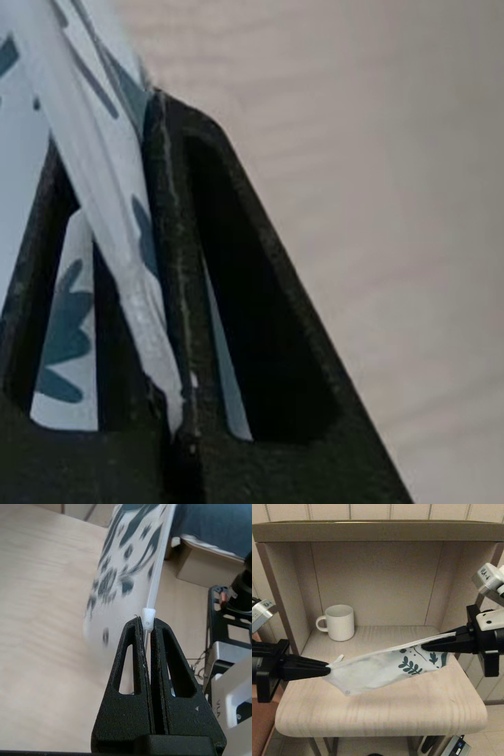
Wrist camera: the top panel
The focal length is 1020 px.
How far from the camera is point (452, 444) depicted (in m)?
0.310

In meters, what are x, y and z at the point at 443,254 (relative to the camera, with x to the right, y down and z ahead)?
(0.057, 0.000, 0.332)

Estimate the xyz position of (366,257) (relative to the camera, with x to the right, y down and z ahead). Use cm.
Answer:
(3.3, 0.1, 32.3)

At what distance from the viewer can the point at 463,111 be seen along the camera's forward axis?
1.161 ft

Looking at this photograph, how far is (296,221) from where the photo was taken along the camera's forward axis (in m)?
0.320

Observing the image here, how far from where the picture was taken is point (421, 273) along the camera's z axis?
1.073 ft

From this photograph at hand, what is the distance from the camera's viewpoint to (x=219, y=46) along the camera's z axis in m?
0.332

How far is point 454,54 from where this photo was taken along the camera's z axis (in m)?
0.362

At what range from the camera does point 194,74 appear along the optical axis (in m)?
0.325

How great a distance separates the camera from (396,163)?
339 mm

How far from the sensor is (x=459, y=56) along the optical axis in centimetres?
36.2

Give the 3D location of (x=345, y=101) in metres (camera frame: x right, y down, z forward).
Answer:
(0.030, -0.050, 0.341)
